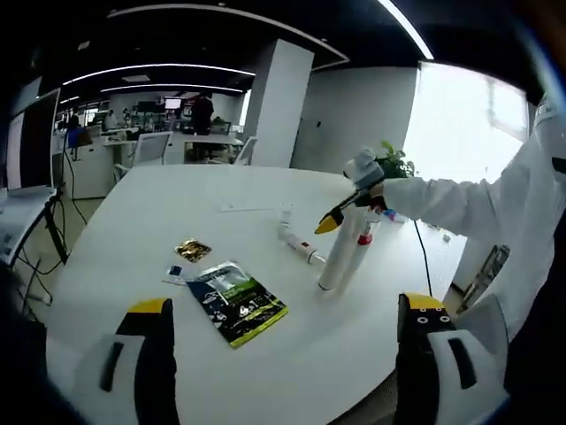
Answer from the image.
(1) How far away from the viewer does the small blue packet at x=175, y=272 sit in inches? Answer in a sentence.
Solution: In camera coordinates, the small blue packet at x=175, y=272 has a depth of 11.8 inches.
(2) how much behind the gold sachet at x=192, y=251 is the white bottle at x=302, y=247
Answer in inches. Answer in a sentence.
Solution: The white bottle at x=302, y=247 is farther from the camera than the gold sachet at x=192, y=251 by 2.4 inches.
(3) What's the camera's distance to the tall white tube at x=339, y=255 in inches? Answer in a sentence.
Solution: From where the picture was taken, the tall white tube at x=339, y=255 is about 10.8 inches away.
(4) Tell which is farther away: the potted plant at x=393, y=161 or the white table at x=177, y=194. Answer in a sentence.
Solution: Between the potted plant at x=393, y=161 and the white table at x=177, y=194, the greater distance from the camera belongs to the potted plant.
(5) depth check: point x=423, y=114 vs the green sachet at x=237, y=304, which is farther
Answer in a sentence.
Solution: As for point x=423, y=114 and the green sachet at x=237, y=304, the farther away is point x=423, y=114.
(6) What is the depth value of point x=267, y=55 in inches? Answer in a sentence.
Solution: In this image, the depth of point x=267, y=55 is roughly 92.9 inches.
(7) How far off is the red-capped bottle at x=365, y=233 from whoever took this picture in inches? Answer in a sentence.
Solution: The camera is separated from the red-capped bottle at x=365, y=233 by 11.8 inches.
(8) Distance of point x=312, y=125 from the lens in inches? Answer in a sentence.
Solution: Relative to the camera, point x=312, y=125 sits at a depth of 143.2 inches.
